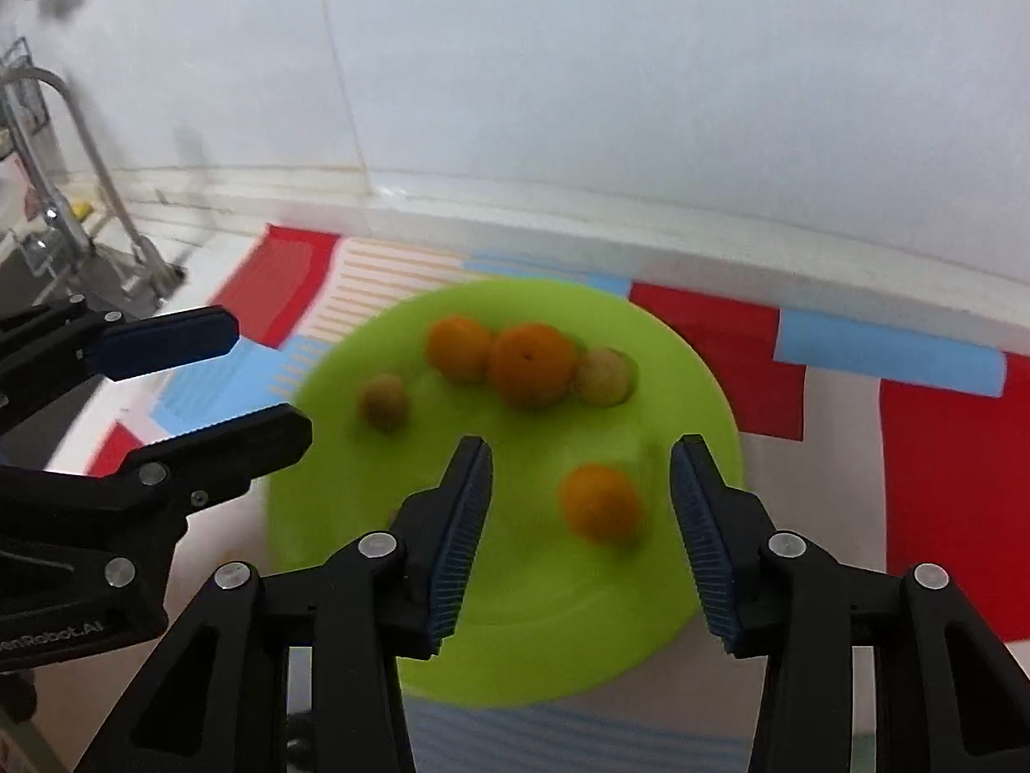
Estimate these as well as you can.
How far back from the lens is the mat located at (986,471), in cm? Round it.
About 20cm.
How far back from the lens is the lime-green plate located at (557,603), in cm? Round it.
About 17cm.
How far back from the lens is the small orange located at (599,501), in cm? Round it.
About 18cm.
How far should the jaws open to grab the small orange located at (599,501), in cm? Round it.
Maybe 4cm.
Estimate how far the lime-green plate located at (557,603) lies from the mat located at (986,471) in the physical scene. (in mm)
Best guess: 231mm.
